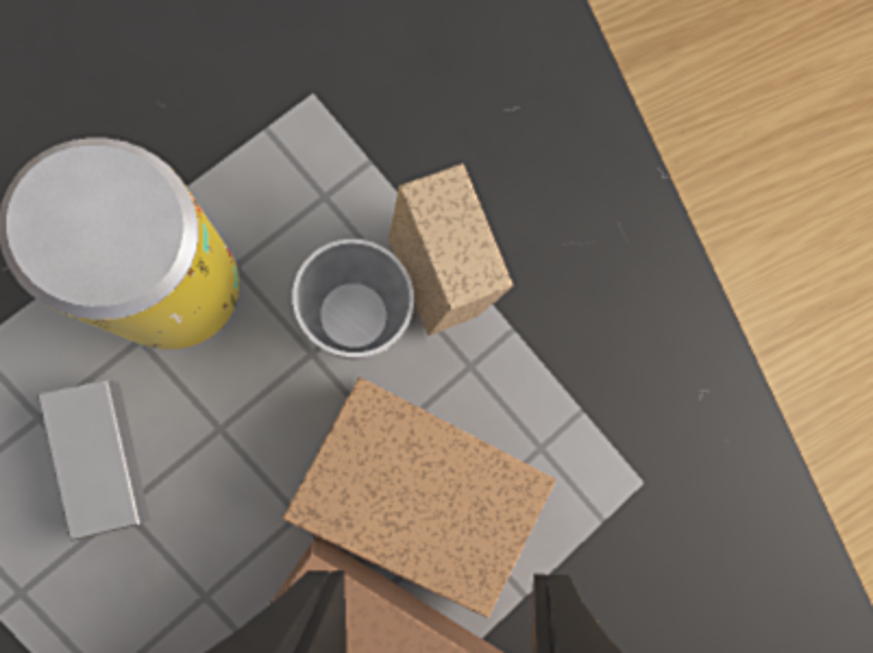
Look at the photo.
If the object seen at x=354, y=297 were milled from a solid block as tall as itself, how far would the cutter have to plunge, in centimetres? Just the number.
6
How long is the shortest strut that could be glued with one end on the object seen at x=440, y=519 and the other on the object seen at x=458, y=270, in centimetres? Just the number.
4
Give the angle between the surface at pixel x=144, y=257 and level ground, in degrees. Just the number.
0
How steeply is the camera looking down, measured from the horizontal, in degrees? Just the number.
81
